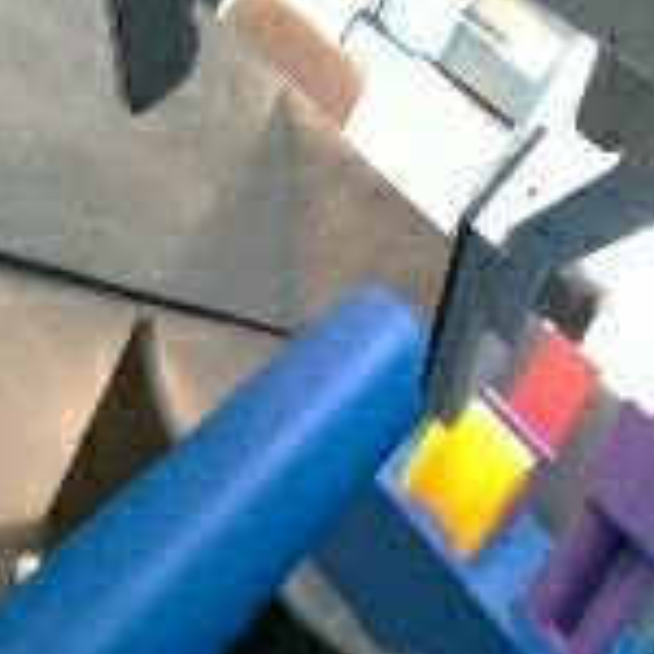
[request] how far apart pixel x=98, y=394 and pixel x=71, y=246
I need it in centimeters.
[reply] Roughly 10.2 centimeters.
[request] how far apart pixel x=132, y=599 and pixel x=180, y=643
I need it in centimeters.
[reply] Roughly 1.4 centimeters.
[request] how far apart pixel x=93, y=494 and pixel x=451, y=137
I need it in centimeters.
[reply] Roughly 210.0 centimeters.
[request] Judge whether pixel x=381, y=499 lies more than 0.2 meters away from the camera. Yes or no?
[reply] Yes
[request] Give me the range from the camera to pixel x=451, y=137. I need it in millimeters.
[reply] Its depth is about 2213 millimeters.
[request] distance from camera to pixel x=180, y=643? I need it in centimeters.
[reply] 14.9 centimeters.
